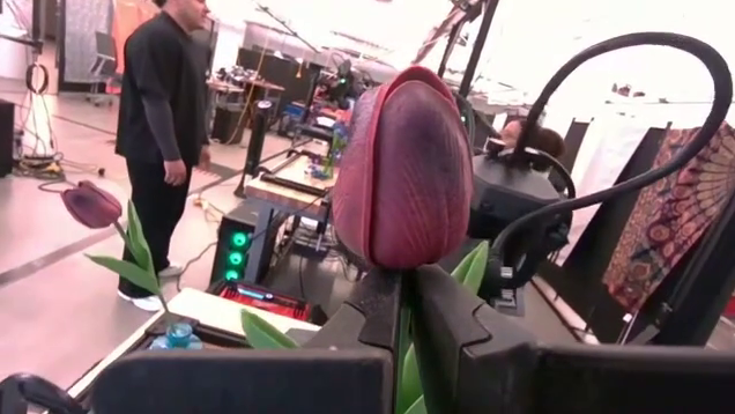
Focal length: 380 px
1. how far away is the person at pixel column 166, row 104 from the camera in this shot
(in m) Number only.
1.59
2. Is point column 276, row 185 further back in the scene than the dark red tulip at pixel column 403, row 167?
yes
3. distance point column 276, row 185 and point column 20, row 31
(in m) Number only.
3.28
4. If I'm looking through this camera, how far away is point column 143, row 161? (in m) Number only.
1.67
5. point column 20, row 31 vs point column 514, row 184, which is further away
point column 20, row 31
